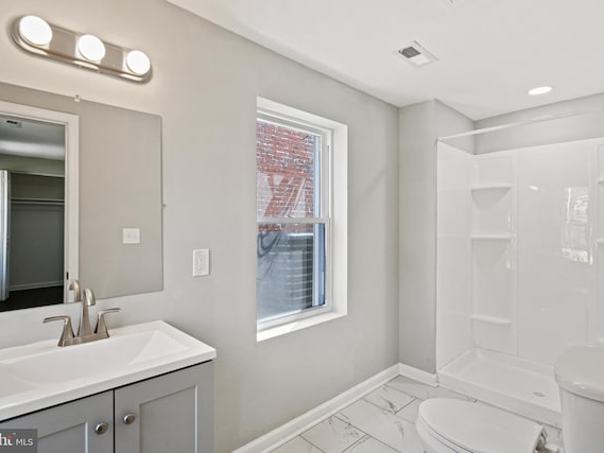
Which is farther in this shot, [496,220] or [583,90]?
[496,220]

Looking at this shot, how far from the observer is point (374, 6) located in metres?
1.69

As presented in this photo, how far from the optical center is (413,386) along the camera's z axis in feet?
9.38

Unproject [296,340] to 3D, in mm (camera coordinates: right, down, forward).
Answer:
(-34, 742, 2248)

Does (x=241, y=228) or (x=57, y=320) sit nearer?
(x=57, y=320)

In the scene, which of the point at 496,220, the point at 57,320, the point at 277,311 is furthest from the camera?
the point at 496,220

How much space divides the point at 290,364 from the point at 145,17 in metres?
2.05

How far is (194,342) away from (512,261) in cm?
299

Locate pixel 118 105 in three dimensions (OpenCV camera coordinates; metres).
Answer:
(-0.80, -0.53, 1.51)

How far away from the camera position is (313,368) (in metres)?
2.36

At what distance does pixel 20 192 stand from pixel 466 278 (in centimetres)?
337

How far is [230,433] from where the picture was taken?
6.16 feet

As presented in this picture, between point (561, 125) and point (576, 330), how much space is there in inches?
68.9

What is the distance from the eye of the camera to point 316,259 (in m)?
2.65

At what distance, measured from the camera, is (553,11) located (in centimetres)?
170

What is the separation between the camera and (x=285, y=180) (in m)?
2.39

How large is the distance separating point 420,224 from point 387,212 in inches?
11.7

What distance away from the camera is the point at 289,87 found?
2196 mm

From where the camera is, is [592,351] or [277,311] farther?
[277,311]

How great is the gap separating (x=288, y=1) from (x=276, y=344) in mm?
1872

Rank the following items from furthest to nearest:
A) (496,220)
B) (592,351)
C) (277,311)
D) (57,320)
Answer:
1. (496,220)
2. (277,311)
3. (592,351)
4. (57,320)

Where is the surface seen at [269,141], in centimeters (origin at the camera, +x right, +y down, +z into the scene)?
(-22, -57, 230)

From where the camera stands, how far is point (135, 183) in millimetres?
1556
